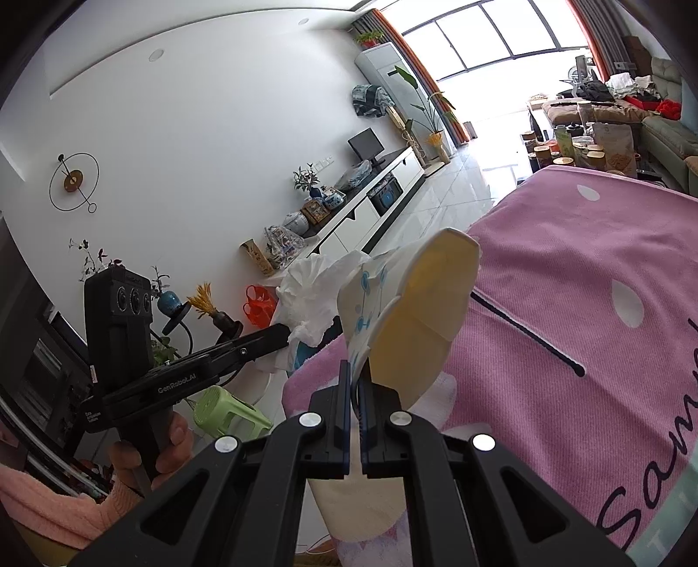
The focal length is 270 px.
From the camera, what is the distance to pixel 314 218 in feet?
6.55

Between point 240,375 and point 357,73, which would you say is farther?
point 357,73

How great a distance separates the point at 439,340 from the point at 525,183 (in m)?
0.28

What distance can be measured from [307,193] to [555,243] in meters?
2.25

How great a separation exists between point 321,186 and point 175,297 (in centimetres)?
159.0

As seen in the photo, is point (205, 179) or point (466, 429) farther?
point (205, 179)

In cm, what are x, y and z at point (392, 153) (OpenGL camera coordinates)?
(47.1, 165.8, -265.8)

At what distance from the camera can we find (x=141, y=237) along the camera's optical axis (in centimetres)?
135.0

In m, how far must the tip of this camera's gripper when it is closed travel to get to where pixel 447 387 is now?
0.07

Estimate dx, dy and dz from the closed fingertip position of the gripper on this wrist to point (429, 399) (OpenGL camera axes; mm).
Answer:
(50, -27, -30)

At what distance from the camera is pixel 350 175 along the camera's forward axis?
2.30 m

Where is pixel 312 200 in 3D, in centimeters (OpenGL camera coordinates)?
(-30.3, 79.5, -201.0)

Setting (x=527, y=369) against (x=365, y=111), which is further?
(x=365, y=111)

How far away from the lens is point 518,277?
183 millimetres

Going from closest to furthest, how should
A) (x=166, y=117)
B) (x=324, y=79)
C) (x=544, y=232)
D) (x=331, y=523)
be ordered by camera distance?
(x=331, y=523)
(x=544, y=232)
(x=166, y=117)
(x=324, y=79)

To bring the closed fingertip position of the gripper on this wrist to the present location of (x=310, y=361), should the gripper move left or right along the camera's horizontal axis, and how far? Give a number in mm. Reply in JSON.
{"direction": "left", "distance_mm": 39}

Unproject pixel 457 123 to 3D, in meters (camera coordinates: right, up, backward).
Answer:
(1.423, 2.362, -2.787)

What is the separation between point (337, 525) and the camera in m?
0.13

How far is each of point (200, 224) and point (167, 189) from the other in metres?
0.38

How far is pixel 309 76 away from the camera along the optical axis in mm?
2083

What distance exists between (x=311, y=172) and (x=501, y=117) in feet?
10.94

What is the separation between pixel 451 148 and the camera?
2865 millimetres

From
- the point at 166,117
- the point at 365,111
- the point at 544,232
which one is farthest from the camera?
the point at 365,111

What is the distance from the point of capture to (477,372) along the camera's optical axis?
0.15 m

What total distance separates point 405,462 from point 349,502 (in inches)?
4.42

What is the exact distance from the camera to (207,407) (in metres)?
1.17

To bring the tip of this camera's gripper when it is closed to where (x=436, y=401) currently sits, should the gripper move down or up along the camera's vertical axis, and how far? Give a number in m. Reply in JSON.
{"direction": "down", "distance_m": 0.027}
